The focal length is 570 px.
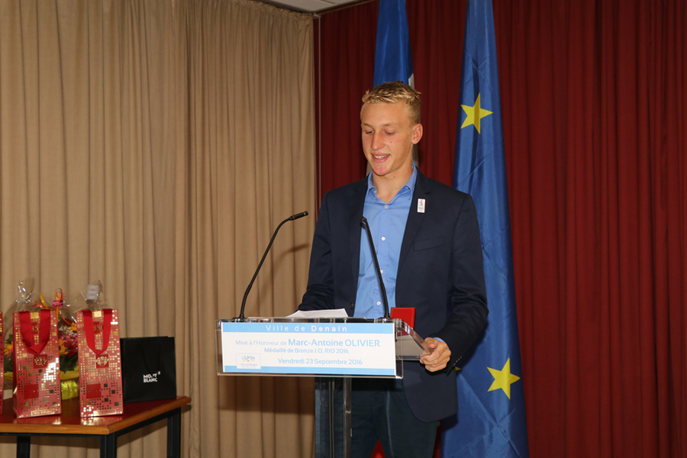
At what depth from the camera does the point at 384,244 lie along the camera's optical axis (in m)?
1.81

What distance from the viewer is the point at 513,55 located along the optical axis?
10.9 ft

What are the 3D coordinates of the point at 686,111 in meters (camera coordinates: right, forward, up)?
(1.66, 2.75, 0.57)

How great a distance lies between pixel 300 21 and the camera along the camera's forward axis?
4172mm

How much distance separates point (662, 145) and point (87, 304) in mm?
2837

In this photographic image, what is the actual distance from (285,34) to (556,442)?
10.4ft

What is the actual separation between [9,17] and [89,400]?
184 centimetres

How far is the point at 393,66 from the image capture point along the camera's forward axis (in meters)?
3.04

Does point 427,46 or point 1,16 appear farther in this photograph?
point 427,46

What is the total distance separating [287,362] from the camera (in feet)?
4.12

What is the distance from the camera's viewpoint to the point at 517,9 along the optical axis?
10.9ft

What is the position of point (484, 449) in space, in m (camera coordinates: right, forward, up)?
(0.67, 2.72, -1.06)

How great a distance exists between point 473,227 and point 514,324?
1.13 meters

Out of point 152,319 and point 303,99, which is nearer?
point 152,319

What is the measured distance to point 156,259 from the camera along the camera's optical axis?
3279 millimetres

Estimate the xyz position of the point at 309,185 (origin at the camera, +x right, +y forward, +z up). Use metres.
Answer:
(-0.25, 4.18, 0.32)

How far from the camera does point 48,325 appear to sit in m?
2.18

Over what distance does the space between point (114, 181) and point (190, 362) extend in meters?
1.16

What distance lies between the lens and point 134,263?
3135mm

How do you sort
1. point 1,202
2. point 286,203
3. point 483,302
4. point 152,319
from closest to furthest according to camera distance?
point 483,302 < point 1,202 < point 152,319 < point 286,203

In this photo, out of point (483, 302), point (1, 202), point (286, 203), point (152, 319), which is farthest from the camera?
point (286, 203)

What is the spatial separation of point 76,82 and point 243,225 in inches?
51.3

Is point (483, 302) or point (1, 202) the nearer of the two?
point (483, 302)
